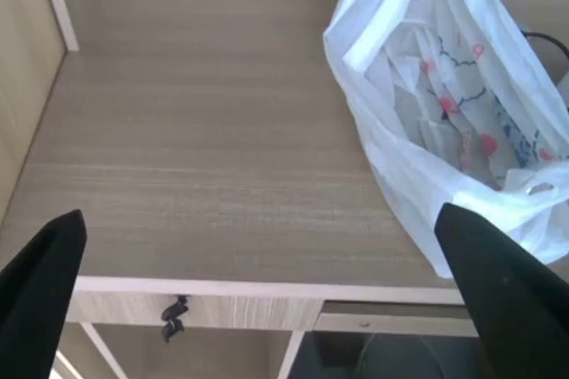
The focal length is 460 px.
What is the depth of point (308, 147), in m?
0.504
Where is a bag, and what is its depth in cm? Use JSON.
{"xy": [472, 144], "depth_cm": 49.5}
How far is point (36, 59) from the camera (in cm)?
50.8
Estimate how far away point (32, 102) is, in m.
0.504
